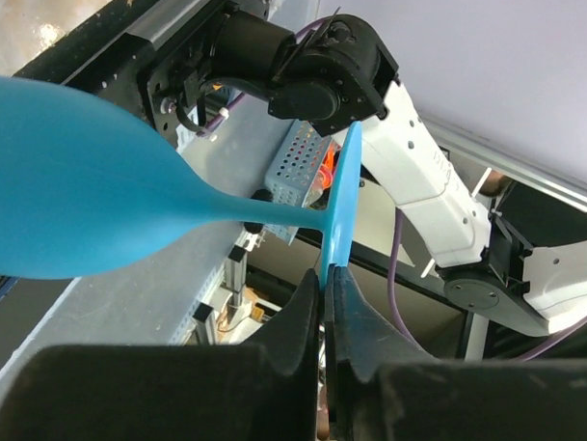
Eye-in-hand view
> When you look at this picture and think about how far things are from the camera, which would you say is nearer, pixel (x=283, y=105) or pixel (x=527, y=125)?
pixel (x=283, y=105)
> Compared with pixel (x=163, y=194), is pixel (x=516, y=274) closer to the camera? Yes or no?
no
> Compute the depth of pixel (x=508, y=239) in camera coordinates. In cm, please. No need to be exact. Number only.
43
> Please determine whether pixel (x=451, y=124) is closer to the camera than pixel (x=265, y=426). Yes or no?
no
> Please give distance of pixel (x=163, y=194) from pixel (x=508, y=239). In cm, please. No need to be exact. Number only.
40
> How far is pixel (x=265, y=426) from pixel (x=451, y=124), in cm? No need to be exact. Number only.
74
